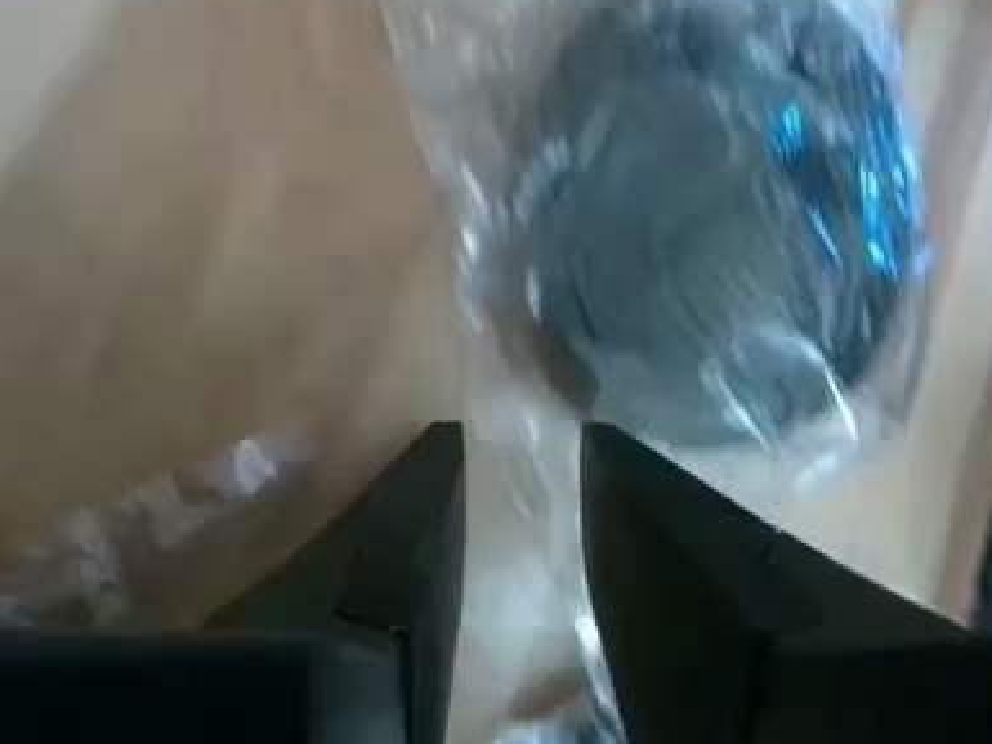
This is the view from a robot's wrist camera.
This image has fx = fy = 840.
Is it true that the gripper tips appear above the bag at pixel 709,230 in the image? no
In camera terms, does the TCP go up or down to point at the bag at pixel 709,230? up
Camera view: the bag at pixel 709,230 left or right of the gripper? right
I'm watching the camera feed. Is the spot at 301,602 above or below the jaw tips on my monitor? below
